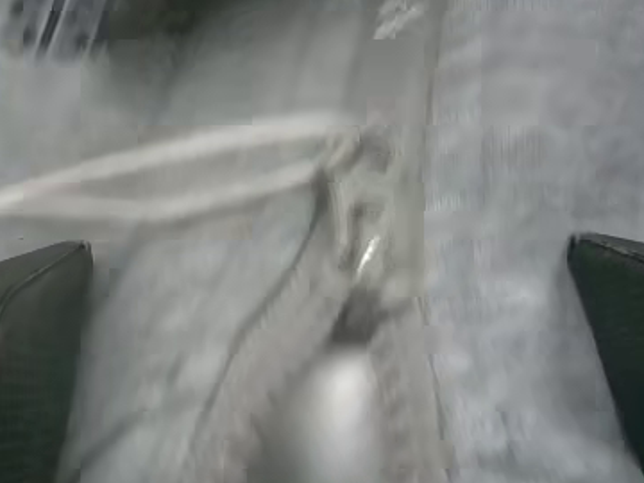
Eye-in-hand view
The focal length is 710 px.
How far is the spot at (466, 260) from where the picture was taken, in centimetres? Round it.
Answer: 10 centimetres
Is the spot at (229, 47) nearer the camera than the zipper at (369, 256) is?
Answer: No
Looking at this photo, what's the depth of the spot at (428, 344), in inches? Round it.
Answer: 4 inches
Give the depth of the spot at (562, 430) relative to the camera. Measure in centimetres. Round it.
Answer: 9 centimetres
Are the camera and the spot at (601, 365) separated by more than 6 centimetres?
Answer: Yes
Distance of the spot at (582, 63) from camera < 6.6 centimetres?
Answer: No
